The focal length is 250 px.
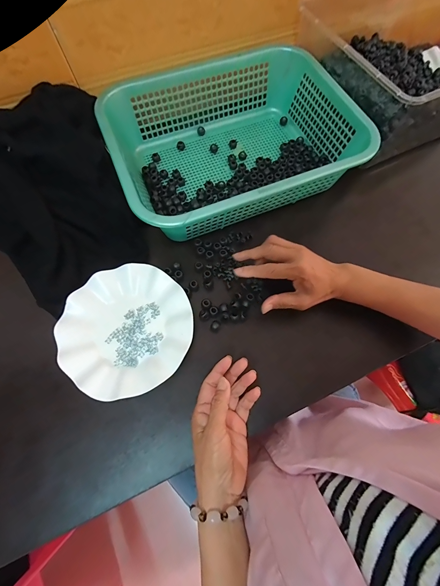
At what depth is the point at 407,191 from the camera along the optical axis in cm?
45.7

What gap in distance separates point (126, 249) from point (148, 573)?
3.583ft

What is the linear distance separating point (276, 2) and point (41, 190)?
1.684 feet

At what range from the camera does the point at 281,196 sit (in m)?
0.406

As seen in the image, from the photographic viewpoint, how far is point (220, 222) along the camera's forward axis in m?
0.405

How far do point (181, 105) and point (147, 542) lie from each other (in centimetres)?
126.4

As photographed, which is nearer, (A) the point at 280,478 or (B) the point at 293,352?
(A) the point at 280,478

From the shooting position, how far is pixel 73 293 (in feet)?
1.222

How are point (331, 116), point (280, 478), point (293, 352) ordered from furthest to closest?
1. point (331, 116)
2. point (293, 352)
3. point (280, 478)

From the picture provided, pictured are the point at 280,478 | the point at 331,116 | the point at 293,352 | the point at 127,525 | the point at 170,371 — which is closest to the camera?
the point at 280,478

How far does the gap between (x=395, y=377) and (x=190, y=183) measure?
68.7cm

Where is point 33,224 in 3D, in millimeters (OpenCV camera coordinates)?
(-246, -90, 333)

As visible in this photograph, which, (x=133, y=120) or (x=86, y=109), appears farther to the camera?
(x=133, y=120)

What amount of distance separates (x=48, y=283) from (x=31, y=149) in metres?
0.172

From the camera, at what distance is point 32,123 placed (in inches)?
13.02

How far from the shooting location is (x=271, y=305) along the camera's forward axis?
35.0 cm

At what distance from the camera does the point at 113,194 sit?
14.82 inches

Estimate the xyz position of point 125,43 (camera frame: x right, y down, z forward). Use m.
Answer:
(-0.149, -0.393, 0.398)

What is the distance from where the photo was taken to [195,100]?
46.8 centimetres

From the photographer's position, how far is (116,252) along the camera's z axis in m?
0.387

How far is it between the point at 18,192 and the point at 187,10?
0.376 metres

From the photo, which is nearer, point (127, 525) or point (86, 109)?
point (86, 109)

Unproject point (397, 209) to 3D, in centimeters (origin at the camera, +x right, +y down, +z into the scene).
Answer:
(31.2, -14.7, 44.4)
